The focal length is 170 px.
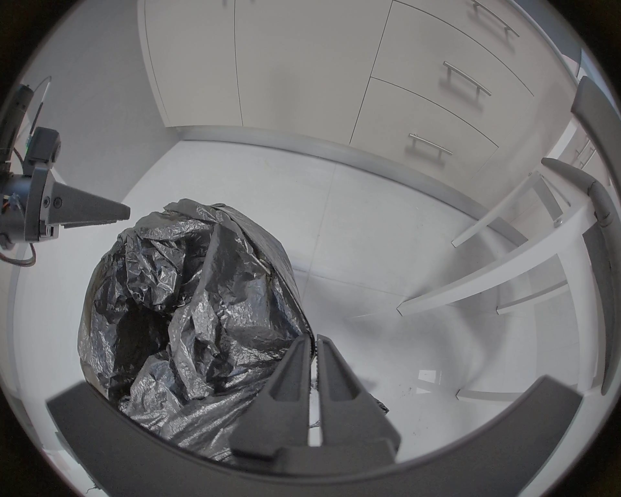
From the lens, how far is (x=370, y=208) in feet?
1.711

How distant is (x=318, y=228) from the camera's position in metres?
0.460

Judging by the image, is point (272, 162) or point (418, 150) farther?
point (272, 162)

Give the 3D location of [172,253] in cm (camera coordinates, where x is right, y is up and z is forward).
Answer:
(-11.5, -0.3, 11.5)

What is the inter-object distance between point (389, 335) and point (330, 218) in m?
0.346

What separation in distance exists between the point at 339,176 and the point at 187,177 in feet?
1.848

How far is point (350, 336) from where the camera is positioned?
34.1cm

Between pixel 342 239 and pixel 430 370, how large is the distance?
427 millimetres

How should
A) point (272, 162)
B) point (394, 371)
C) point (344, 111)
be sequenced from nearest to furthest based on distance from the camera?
point (394, 371) < point (344, 111) < point (272, 162)

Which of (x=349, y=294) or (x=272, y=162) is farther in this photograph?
(x=272, y=162)

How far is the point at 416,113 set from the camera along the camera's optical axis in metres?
0.334

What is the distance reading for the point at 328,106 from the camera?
0.390 metres

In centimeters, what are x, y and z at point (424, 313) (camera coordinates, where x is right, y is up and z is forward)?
(30.8, -17.3, 38.3)

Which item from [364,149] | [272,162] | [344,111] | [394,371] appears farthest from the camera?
[272,162]

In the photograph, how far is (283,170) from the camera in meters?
0.555

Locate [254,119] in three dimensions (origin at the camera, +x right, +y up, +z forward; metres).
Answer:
(-0.189, 0.436, 0.462)

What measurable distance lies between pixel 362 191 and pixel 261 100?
45.0 cm

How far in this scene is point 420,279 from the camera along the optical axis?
427mm

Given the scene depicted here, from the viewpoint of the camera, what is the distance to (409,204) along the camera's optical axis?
564 mm

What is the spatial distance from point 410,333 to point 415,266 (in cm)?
19.4

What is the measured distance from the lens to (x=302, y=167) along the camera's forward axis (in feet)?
1.888

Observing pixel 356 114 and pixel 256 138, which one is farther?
pixel 256 138

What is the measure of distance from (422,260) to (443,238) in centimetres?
17.2
